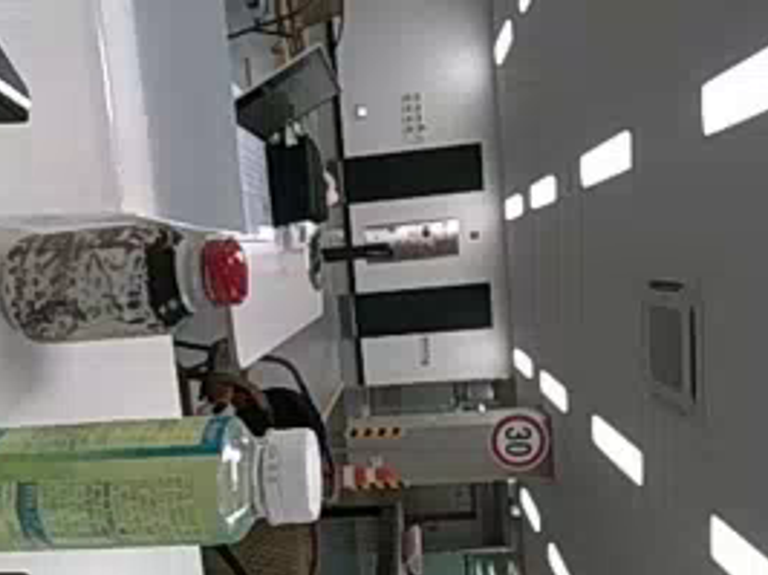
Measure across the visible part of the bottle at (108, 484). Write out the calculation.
Real span ≈ 5.2 cm
Edge pixels: (107, 423), (111, 547)
Span in the image = √((111 − 107)² + (547 − 423)²) = 124 px
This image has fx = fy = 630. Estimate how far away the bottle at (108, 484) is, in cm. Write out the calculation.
Depth = focal length × real span ÷ span in the image = 630 × 5.2 ÷ 124 = 26.4 cm
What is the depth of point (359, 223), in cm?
694.2
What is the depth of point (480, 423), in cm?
527.2
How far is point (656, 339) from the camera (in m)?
3.96
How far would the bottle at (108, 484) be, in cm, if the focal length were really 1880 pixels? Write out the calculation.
Depth = focal length × real span ÷ span in the image = 1880 × 5.2 ÷ 124 = 78.8 cm
